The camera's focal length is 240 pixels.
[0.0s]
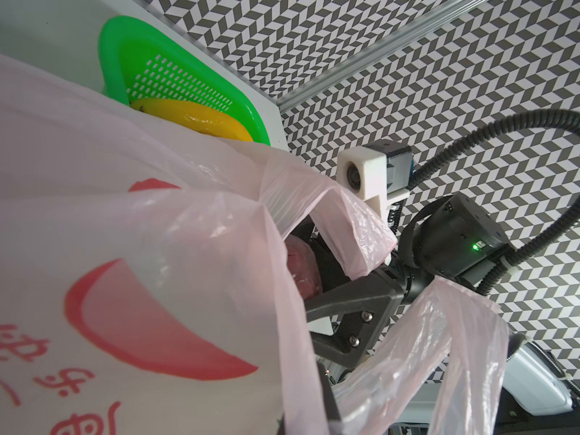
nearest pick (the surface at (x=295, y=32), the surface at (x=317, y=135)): the surface at (x=295, y=32)
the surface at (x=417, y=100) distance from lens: 670 mm
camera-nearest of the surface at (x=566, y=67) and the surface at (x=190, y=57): the surface at (x=190, y=57)
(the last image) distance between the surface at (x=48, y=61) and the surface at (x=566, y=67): 919 mm
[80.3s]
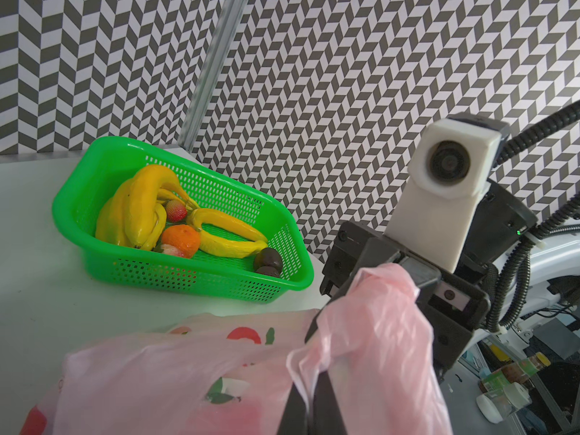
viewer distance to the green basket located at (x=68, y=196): 304 mm
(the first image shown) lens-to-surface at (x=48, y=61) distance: 300 mm
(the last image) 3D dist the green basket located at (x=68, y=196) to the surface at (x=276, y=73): 540 mm
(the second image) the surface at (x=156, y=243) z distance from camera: 403 mm
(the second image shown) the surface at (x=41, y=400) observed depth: 236 mm
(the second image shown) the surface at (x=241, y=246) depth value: 507 mm
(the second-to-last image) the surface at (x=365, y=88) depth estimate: 730 mm
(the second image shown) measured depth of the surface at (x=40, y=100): 442 mm
